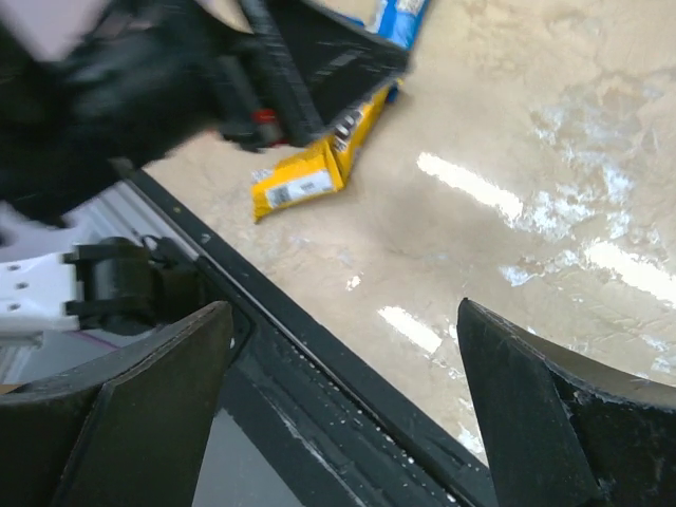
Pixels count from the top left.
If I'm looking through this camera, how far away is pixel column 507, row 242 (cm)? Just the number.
34.4
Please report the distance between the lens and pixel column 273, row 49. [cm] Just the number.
17.1
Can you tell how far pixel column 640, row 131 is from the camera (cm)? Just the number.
30.8
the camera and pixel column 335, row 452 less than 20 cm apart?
nope
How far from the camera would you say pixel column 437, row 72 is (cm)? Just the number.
39.6
